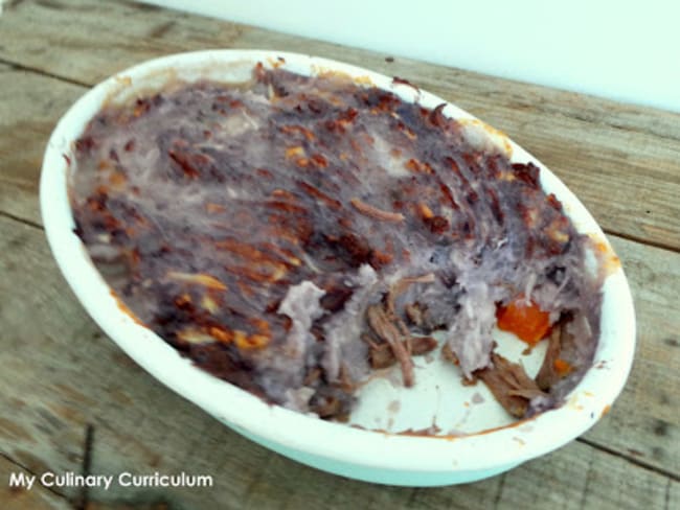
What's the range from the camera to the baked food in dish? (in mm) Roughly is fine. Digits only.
489
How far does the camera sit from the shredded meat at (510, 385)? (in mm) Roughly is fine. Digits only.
489
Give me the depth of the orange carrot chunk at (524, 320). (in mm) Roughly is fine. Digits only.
509
